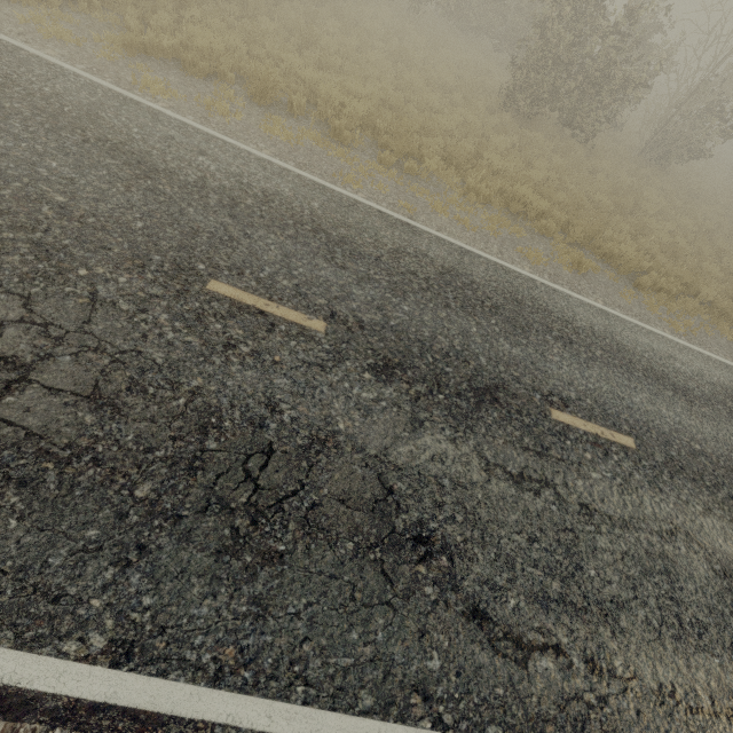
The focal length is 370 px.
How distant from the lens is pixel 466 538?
3836 millimetres

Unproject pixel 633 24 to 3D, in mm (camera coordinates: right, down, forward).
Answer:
(8893, -11369, 12188)

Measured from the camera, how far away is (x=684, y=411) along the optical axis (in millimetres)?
6609

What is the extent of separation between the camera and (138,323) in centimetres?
388

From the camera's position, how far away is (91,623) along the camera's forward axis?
8.46 ft

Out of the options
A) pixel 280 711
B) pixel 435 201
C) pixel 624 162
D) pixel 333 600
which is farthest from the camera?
pixel 624 162

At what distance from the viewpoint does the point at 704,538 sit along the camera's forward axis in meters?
5.00

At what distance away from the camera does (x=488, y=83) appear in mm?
15594

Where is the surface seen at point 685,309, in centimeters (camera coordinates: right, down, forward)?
(873, -155, 1003)

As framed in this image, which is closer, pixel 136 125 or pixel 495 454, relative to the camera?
pixel 495 454

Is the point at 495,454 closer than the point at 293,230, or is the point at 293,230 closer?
the point at 495,454

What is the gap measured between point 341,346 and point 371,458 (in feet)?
4.87

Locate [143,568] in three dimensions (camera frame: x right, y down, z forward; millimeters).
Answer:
(-1719, 1560, 2828)

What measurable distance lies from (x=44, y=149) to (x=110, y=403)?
3971 millimetres

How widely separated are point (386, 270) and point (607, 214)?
10.7 metres

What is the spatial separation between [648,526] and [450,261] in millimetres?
5000

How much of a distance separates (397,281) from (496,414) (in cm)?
253

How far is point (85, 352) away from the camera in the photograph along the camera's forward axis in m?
3.53

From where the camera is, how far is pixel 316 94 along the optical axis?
31.6 feet

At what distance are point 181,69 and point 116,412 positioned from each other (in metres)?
8.24

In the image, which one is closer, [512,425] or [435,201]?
[512,425]

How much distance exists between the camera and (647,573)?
4.38m

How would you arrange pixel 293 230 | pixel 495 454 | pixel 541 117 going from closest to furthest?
pixel 495 454 → pixel 293 230 → pixel 541 117
